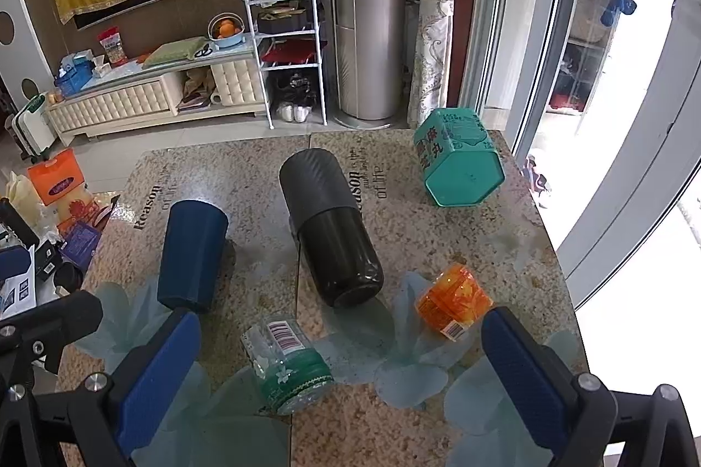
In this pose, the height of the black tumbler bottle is 7.9 cm.
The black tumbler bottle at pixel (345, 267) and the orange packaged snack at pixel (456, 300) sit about 10.7 cm from each other.
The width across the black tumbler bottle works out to 6.8 cm.
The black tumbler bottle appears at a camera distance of 31.4 cm.
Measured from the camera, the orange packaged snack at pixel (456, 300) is 28.5 cm away.
